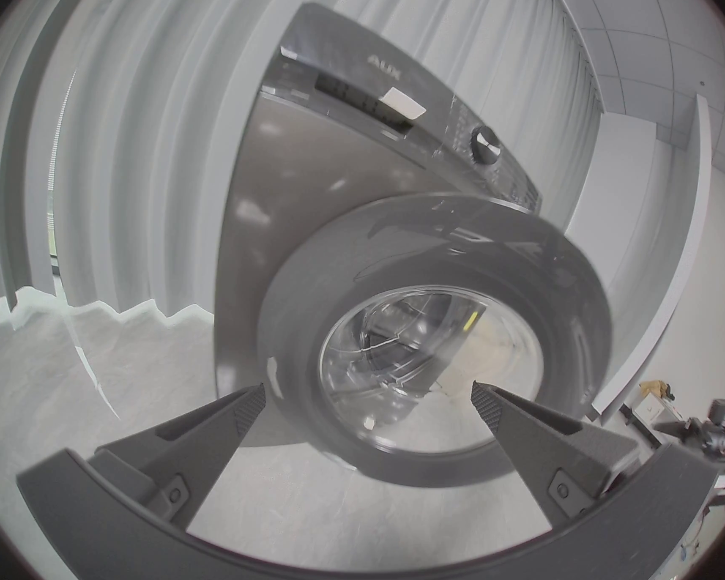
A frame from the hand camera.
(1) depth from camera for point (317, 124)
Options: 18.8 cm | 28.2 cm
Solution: 18.8 cm
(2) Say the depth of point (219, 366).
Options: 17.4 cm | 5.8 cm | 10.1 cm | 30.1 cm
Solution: 30.1 cm
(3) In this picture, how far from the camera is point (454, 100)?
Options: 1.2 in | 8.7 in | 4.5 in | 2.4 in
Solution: 8.7 in
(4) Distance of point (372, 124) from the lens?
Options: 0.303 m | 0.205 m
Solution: 0.205 m
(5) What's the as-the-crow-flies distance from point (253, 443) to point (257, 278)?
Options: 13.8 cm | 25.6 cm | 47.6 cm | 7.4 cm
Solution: 47.6 cm
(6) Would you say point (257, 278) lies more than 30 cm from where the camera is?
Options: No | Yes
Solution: No
